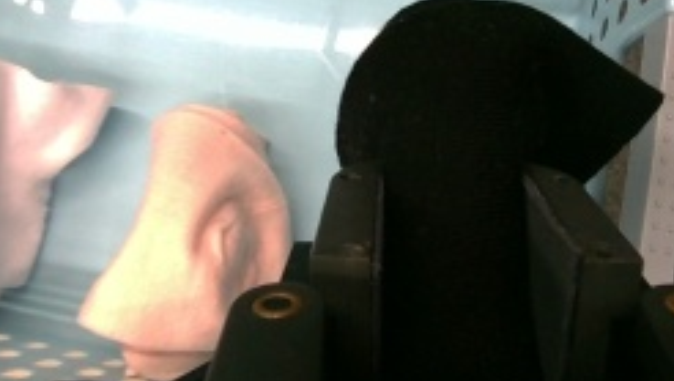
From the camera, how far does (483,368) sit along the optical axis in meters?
0.084

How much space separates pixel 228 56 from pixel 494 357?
7.95 inches

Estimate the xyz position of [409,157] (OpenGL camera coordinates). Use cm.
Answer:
(1.2, 0.5, -9.4)

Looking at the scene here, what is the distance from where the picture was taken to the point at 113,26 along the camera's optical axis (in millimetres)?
265

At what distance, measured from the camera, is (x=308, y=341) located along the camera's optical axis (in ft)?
0.212

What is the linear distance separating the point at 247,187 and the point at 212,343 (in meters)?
0.053

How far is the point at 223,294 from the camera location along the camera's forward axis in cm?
19.6

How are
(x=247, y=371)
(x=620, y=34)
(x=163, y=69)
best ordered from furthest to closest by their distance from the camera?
(x=163, y=69) → (x=620, y=34) → (x=247, y=371)

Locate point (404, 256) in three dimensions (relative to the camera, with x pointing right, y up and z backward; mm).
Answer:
(10, -10, -89)

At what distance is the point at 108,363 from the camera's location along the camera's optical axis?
0.721 feet

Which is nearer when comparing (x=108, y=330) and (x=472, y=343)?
(x=472, y=343)

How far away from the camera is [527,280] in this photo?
0.285 ft

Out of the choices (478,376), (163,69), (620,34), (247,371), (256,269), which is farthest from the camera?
(163,69)

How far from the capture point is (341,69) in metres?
0.250

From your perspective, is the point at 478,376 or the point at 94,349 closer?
the point at 478,376

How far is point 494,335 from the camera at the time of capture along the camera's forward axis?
3.33 inches

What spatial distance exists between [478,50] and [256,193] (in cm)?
13.1

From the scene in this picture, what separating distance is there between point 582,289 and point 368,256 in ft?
0.085

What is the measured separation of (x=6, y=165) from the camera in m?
0.230

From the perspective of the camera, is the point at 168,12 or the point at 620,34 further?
the point at 168,12

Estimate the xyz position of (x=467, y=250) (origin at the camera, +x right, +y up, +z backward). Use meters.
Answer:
(0.020, -0.009, -0.088)

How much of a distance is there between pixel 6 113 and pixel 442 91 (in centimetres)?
18.5

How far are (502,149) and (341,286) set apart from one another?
0.038 meters
